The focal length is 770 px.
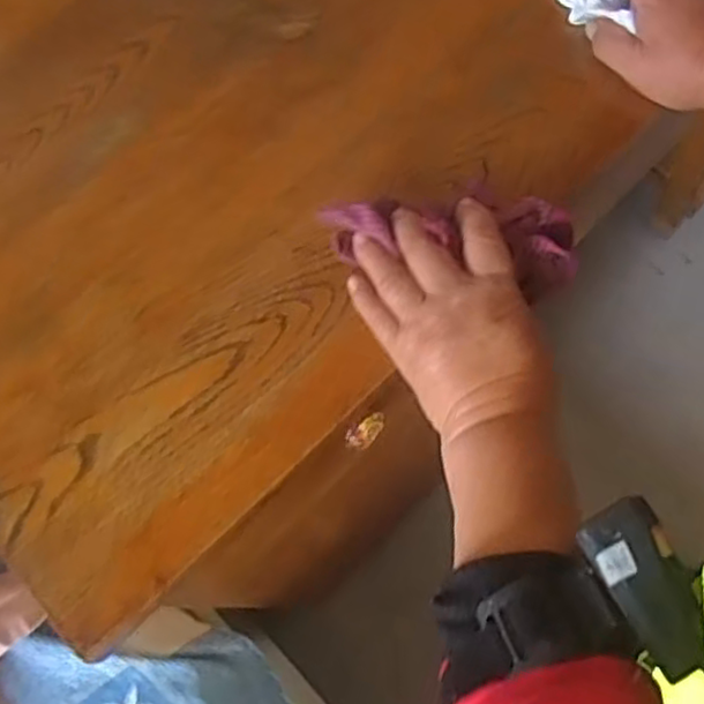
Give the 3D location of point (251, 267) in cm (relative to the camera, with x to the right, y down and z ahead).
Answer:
(-6.1, -5.5, 49.3)

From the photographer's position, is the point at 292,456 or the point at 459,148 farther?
the point at 459,148

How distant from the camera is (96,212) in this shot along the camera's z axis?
515 millimetres

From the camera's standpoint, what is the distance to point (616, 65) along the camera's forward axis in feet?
1.594

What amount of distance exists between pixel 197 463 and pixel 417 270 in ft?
0.541

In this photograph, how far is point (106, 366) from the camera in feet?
1.579

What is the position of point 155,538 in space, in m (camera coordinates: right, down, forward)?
(-0.104, 0.100, 0.448)

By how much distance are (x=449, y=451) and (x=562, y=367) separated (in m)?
0.868

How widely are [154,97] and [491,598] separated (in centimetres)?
39.8

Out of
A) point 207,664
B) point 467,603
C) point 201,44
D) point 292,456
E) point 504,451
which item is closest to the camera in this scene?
point 467,603

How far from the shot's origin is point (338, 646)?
114.4 cm

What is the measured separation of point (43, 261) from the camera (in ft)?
1.672

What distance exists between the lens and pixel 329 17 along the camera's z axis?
530 millimetres

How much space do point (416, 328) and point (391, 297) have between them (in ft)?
0.087

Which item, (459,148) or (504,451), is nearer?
(504,451)

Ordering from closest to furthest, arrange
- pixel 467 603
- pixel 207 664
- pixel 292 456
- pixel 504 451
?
pixel 467 603
pixel 504 451
pixel 292 456
pixel 207 664

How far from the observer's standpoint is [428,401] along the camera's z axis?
1.417ft

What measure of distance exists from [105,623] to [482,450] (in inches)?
8.66

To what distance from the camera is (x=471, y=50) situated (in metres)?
0.511

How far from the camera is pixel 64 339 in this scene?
49.0 centimetres

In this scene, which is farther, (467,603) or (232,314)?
(232,314)

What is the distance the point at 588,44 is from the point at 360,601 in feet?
2.951

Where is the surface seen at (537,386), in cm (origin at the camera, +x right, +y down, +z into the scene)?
(10.0, 1.7, 40.7)
